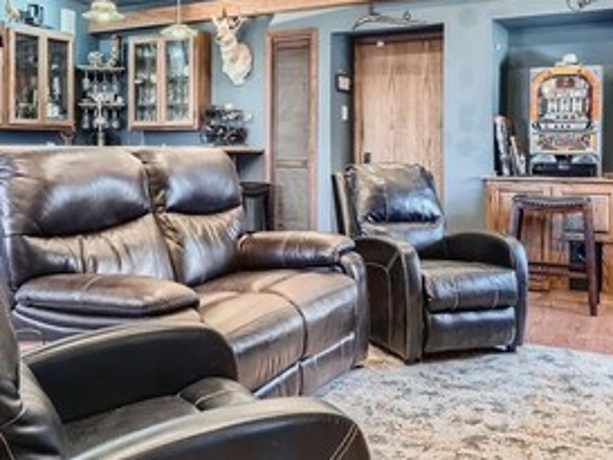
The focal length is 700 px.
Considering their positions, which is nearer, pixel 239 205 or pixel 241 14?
pixel 239 205

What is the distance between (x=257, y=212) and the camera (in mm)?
6794

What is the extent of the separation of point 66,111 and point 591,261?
490cm

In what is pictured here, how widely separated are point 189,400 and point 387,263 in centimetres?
198

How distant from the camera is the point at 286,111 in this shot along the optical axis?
21.7 ft

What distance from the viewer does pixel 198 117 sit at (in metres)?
6.88

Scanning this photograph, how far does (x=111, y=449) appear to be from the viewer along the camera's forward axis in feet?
3.51

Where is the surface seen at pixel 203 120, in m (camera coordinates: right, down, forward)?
(-1.05, -1.11, 6.91)

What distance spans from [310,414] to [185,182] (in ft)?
7.43

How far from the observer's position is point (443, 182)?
593 centimetres

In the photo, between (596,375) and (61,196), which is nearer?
(61,196)

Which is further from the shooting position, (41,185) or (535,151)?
(535,151)

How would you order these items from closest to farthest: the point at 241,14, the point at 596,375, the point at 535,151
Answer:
the point at 596,375
the point at 535,151
the point at 241,14

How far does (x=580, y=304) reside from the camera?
5.25m

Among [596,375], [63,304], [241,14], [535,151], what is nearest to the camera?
[63,304]

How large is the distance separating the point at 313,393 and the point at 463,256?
1.41 m

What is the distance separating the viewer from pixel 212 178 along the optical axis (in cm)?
345

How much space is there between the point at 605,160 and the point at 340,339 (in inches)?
142

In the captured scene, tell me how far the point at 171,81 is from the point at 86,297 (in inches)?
196

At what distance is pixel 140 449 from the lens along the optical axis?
41.5 inches

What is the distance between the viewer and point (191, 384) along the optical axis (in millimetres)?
1883

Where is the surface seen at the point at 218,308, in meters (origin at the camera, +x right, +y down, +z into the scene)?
(-0.33, 0.28, 2.56)

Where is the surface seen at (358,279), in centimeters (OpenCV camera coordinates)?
(23, 22, 332)
